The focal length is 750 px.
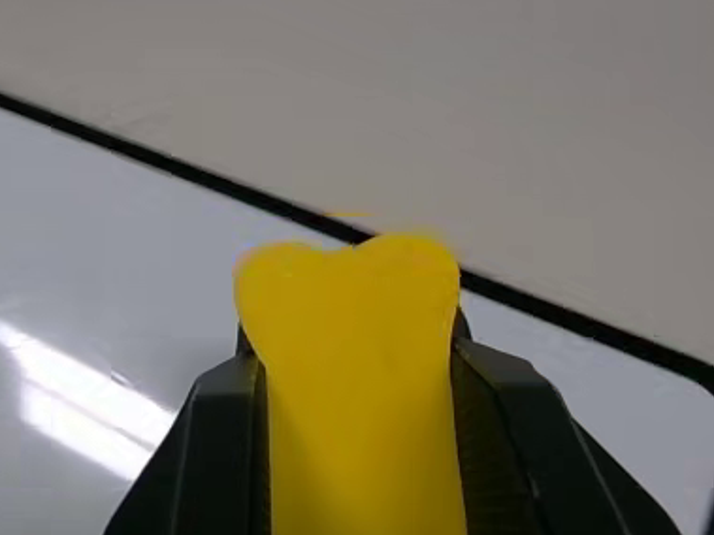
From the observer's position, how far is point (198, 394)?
8.3cm

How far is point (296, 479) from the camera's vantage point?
91 mm

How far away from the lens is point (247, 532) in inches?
2.46

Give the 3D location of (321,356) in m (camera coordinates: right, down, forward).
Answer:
(-0.005, 0.012, 0.099)

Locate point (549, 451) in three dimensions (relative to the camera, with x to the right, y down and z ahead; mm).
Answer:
(18, 17, 72)

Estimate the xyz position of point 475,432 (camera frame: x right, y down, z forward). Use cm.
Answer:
(1.3, 1.9, 8.6)

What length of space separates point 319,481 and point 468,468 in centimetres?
1.8

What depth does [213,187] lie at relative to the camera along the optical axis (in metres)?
0.172

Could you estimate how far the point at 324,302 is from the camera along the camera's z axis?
10.2 centimetres

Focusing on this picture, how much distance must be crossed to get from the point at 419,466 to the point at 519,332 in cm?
6.9

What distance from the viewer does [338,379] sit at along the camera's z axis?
0.097 metres

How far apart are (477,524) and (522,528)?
0.057 feet

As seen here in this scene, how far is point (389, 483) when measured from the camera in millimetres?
92

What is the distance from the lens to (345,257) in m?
0.105

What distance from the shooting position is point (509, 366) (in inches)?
3.57

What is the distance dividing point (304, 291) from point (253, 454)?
35 millimetres

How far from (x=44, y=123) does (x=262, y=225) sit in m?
0.064
